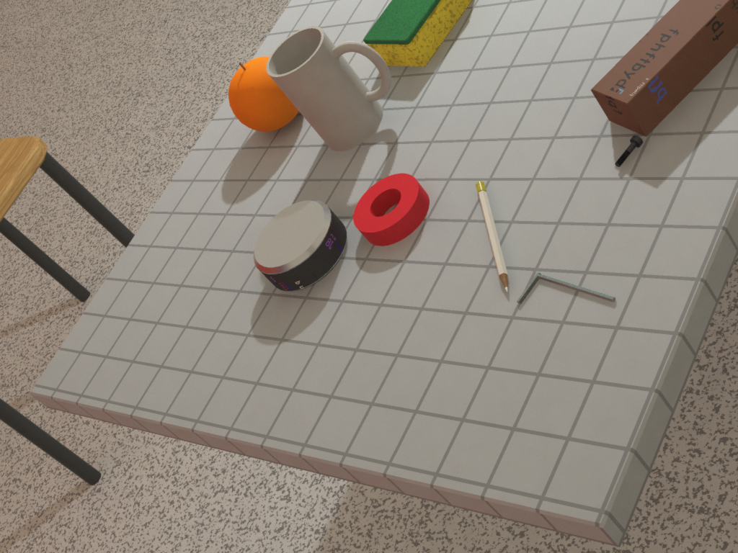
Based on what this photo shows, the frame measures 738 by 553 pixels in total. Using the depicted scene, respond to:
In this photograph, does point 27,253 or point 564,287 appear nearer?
point 564,287

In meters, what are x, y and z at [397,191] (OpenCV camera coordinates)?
(0.025, -0.076, 1.046)

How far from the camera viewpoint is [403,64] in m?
1.193

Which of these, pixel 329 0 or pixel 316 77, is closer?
pixel 316 77

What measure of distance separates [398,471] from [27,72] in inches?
117.19

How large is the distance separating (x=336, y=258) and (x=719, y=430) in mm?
647

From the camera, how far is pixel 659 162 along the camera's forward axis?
90.9 centimetres

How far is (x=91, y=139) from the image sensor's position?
117.80 inches

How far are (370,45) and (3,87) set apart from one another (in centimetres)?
264.0

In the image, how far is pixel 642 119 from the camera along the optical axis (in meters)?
0.925

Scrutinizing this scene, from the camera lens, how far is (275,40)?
139.3 centimetres

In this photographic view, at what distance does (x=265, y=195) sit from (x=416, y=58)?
0.204 metres

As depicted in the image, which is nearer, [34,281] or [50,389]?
[50,389]

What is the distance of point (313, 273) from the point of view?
1.043m

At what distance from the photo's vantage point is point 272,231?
108.0 centimetres

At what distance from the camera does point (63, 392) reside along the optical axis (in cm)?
117.3

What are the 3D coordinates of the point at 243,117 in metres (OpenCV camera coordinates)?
(-0.130, -0.165, 1.227)
